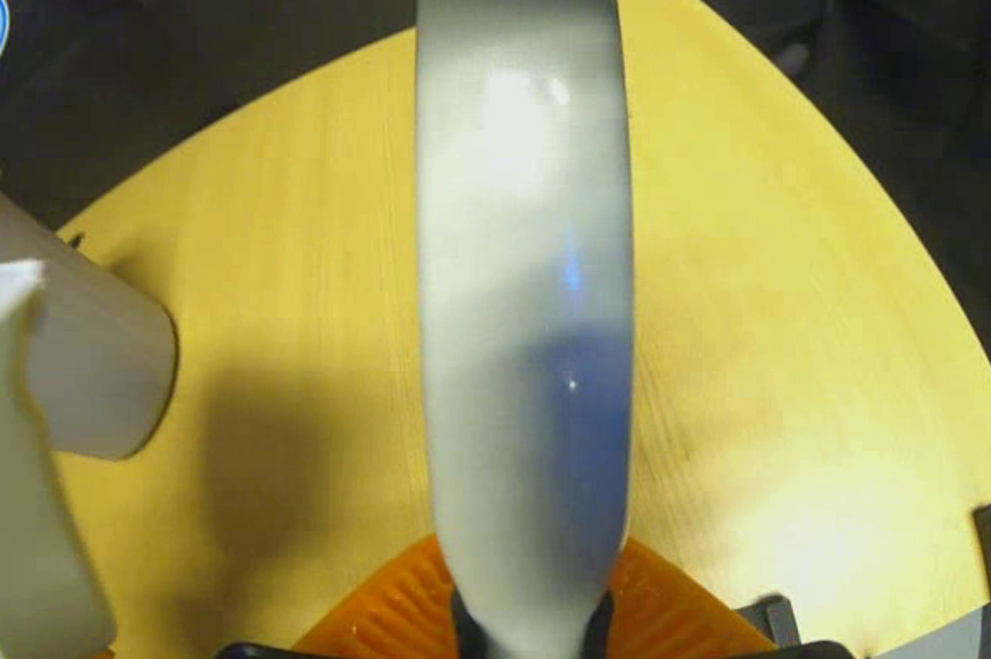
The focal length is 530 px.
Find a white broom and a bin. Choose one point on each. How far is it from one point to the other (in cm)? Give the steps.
White broom: pixel (523, 288), depth ≈ 8.6 cm
Bin: pixel (100, 355), depth ≈ 31.6 cm
Offset in the image plane ≈ 32.7 cm
Depth offset = 31.6 - 8.6 = 23.0 cm
Distance = √(offset in the image plane² + depth offset²) = √(32.7² + 23.0²) = 40.0 cm
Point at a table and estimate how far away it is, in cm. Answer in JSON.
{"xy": [783, 371], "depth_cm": 27.9}
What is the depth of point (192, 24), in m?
0.441
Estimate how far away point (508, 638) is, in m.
0.088
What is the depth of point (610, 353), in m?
0.093
